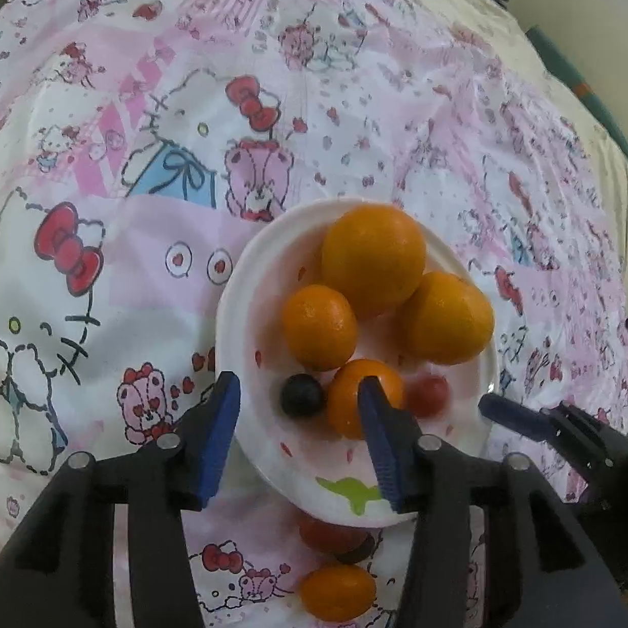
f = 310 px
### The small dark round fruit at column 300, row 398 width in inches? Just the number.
0.9

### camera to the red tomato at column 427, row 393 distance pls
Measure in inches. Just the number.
6.7

